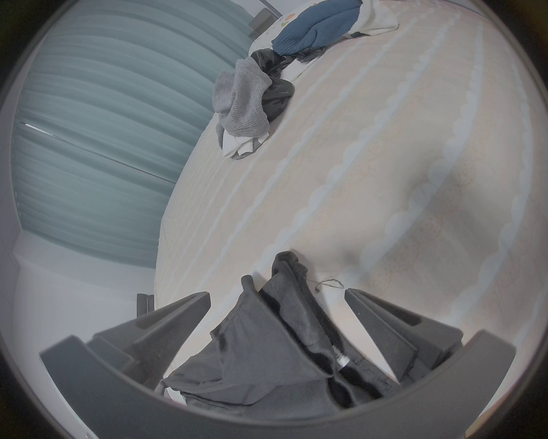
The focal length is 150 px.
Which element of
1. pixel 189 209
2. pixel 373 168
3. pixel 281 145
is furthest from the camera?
pixel 189 209

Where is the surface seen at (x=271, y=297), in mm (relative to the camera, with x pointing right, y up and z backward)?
(-2, -80, -142)

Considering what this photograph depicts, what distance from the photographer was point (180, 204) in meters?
0.655

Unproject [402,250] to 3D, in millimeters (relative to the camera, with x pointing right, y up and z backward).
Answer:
(95, -22, -87)

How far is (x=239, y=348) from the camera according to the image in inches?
6.26

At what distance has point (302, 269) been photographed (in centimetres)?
12.6

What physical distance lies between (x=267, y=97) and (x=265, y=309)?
326mm

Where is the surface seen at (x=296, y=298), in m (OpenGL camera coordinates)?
(0.021, -0.069, -0.120)

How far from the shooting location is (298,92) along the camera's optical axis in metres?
0.226

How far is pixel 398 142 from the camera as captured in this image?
0.330 ft

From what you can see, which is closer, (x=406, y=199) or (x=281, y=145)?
(x=406, y=199)

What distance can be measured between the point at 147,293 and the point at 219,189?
8.344 feet

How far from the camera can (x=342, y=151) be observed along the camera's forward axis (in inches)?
5.49

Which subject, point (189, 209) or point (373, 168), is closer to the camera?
point (373, 168)

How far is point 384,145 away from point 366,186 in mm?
46

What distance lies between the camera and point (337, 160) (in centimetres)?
14.2

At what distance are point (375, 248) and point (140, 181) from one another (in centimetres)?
177.2

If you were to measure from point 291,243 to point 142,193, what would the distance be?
1.753 metres

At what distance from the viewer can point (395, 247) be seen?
3.57 inches

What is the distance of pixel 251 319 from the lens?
15.9cm

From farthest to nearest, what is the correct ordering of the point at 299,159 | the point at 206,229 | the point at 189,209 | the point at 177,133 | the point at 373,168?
the point at 177,133 → the point at 189,209 → the point at 206,229 → the point at 299,159 → the point at 373,168

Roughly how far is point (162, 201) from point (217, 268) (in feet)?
5.214

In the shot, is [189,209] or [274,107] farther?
[189,209]
